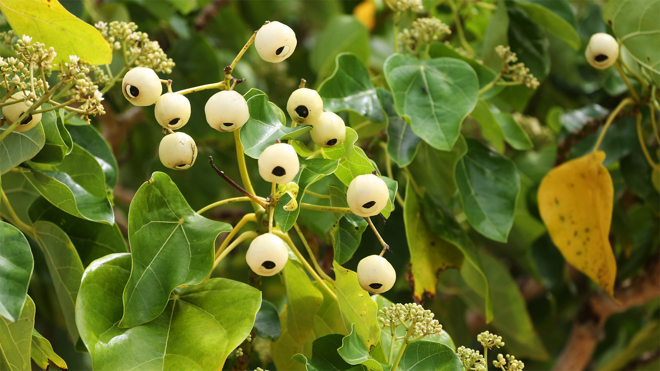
Question: The glossy green leaf near (168, 333) and the cluster of flower bud near (136, 45): which one is nearer to the camera?
Answer: The glossy green leaf, it seems.

Question: In this image, which is closer: the cluster of white fruit near (272, 156) or point (649, 23)?
Answer: That would be the cluster of white fruit near (272, 156).

Question: Compute the depth of the white round fruit near (226, 111) in camera coordinates. Answer in cm.
Answer: Close to 38.2 cm.

Question: what is distance between the cluster of flower bud near (136, 45) and the white round fruit near (226, 111)
Answer in cm.
Answer: About 14.2 cm.

Question: Which of point (569, 182) or point (33, 168) is the shorter distance from the camera?
Answer: Point (33, 168) is nearer.

Question: Work out how far the glossy green leaf near (168, 333) is from point (33, 168). Answer in cm.
Answer: Roughly 15.9 cm.

Question: the depth at point (650, 58) (cm)?
Answer: It's roughly 58.0 cm from the lens.

